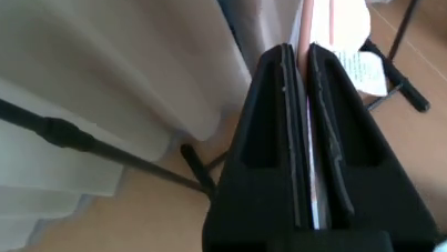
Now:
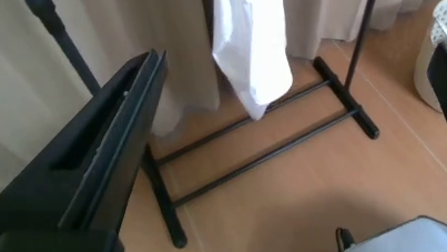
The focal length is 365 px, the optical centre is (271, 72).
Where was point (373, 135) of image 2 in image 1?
[423, 109]
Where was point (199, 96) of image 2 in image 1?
[235, 95]
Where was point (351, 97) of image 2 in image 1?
[395, 69]
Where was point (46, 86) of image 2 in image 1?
hidden
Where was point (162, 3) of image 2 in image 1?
[183, 32]
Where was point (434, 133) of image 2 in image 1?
out of view
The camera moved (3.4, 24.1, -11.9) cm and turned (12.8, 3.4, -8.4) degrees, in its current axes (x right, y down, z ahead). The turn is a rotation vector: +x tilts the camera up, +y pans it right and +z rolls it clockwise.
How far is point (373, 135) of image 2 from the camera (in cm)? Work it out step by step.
In image 1: (423, 109)
Lens distortion: small
With the camera's turn undone = (423, 109) rotated by (-12.8, -3.4, 8.4) degrees = (393, 214)
Parallax in y = 214 - 135 = 79 px
Pixels from centre = 214 - 72 = 142 px
Depth = (focal length × move down - pixels from centre × move ahead) / parallax = (365 × 24.1 - 142 × (-11.9)) / 79 = (8796.5 - (-1689.8)) / 79 = 10486.3 / 79 = 132.7 cm
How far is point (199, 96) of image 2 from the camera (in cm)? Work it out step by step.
In image 1: (235, 95)
Lens distortion: small
With the camera's turn undone = (235, 95) rotated by (-12.8, -3.4, 8.4) degrees = (202, 172)
Parallax in y = 172 - 96 = 76 px
Pixels from centre = 172 - 72 = 100 px
Depth = (focal length × move down - pixels from centre × move ahead) / parallax = (365 × 24.1 - 100 × (-11.9)) / 76 = (8796.5 - (-1190)) / 76 = 9986.5 / 76 = 131.4 cm
